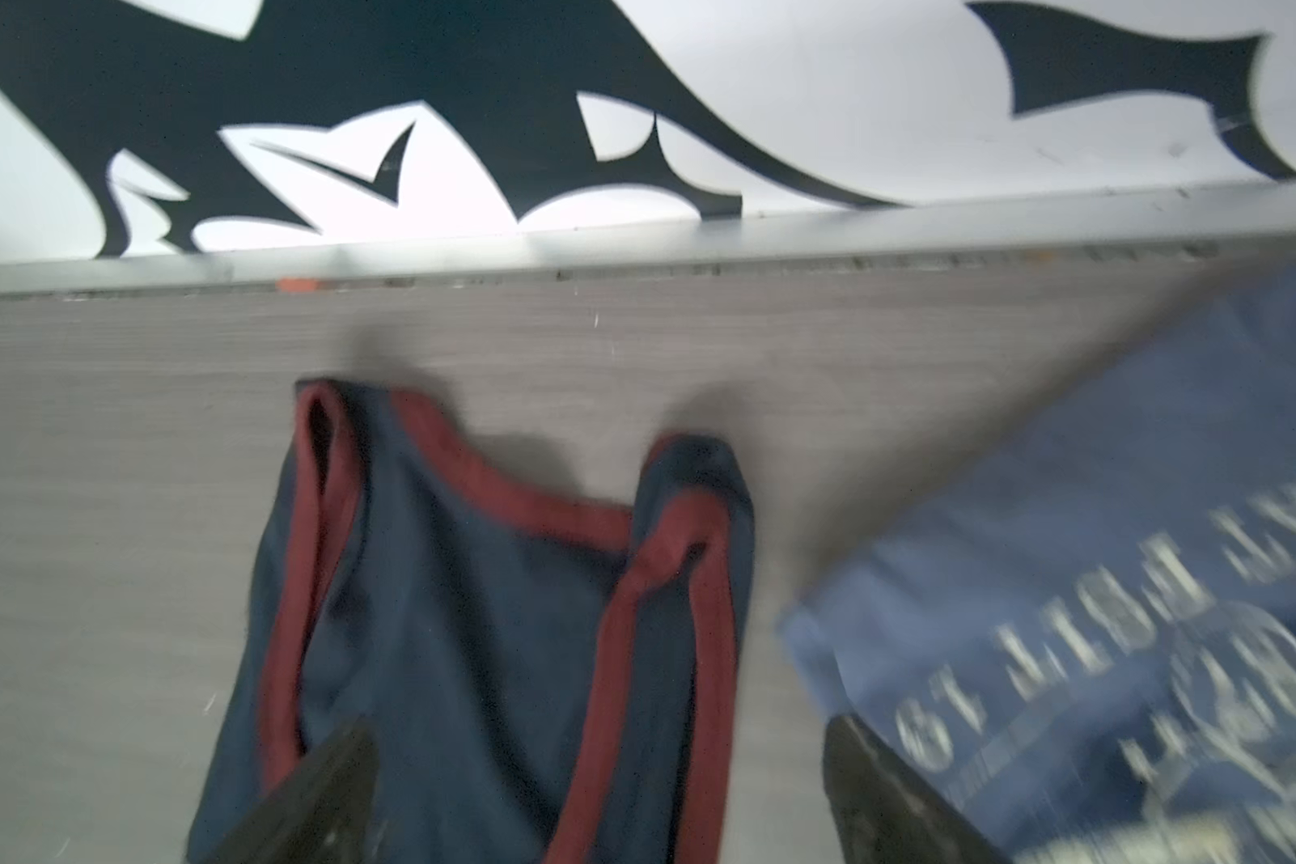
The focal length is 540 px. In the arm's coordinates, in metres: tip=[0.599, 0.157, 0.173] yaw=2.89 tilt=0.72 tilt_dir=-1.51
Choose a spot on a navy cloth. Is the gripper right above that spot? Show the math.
Navy cloth: at (468, 604)
Spot straight below the gripper: (696, 624)
Gap right in the picture ~ -0.108 m
Gap up in the picture ~ 0.004 m
Picture right, in the arm's axes = (cos(yaw), sin(yaw)) = (cos(2.89), sin(2.89)) = (-0.969, 0.249)
Picture up, in the arm's axes = (-sin(yaw), cos(yaw)) = (-0.249, -0.969)
Move = gap right * picture right + gap up * picture up = -0.108 * (-0.969, 0.249) + 0.004 * (-0.249, -0.969) = (0.104, -0.031) m
New position = tip + move = (0.599, 0.157) + (0.104, -0.031) = (0.703, 0.126) m
Length of the move = sqrt(0.104**2 + (-0.031)**2) = 0.109 m
Lined up (within 0.02 m)? 0.109 >= 0.02, so no
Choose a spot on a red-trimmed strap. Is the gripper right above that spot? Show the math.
Red-trimmed strap: at (327, 493)
Spot straight below the gripper: (696, 624)
Gap right in the picture ~ -0.180 m
Gap up in the picture ~ 0.054 m
Picture right, in the arm's axes = (cos(yaw), sin(yaw)) = (cos(2.89), sin(2.89)) = (-0.969, 0.249)
Picture up, in the arm's axes = (-sin(yaw), cos(yaw)) = (-0.249, -0.969)
Move = gap right * picture right + gap up * picture up = -0.180 * (-0.969, 0.249) + 0.054 * (-0.249, -0.969) = (0.161, -0.097) m
New position = tip + move = (0.599, 0.157) + (0.161, -0.097) = (0.760, 0.060) m
Length of the move = sqrt(0.161**2 + (-0.097)**2) = 0.188 m
Lined up (within 0.02 m)? 0.188 >= 0.02, so no
